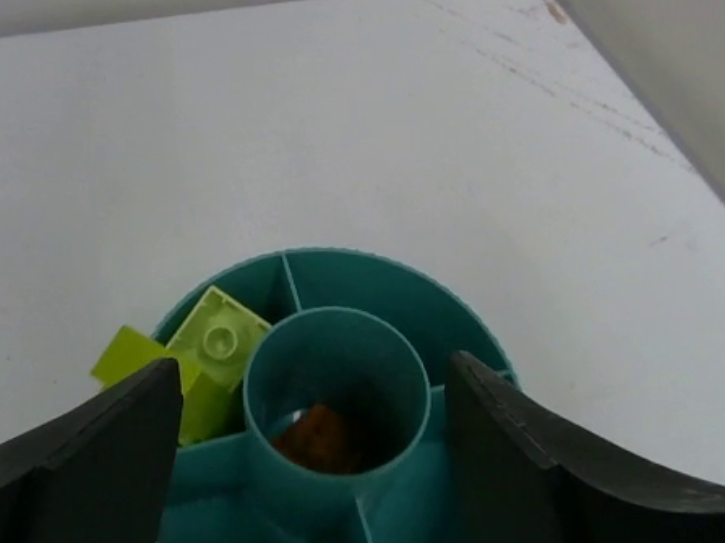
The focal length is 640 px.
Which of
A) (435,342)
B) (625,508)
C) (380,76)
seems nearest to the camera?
(625,508)

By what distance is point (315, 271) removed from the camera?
0.914ft

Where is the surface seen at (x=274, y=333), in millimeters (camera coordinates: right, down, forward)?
(-30, 21, 220)

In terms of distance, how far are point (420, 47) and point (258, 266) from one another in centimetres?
30.7

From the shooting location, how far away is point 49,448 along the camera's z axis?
0.089 m

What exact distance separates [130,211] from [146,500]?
293mm

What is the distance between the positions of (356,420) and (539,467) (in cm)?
19.3

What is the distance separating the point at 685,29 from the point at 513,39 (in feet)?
0.406

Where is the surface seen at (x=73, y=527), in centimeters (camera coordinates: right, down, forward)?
(-4.0, 3.5, 8.5)

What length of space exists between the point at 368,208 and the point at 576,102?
0.649 ft

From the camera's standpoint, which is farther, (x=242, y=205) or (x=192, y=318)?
(x=242, y=205)

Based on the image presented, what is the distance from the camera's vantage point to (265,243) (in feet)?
1.252

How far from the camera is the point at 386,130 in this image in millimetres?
448

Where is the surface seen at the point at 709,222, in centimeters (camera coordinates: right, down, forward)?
(23.4, -3.3, 44.0)

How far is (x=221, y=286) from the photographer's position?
0.845ft

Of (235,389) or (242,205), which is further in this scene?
(242,205)

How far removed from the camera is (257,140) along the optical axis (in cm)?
42.7

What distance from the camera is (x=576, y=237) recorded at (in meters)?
0.418

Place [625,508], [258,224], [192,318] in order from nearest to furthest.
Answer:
1. [625,508]
2. [192,318]
3. [258,224]

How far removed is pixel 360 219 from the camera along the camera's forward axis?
40.2 cm

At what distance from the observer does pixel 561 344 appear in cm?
37.1

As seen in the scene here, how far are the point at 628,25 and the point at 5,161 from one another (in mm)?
479

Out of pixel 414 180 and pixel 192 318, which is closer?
pixel 192 318
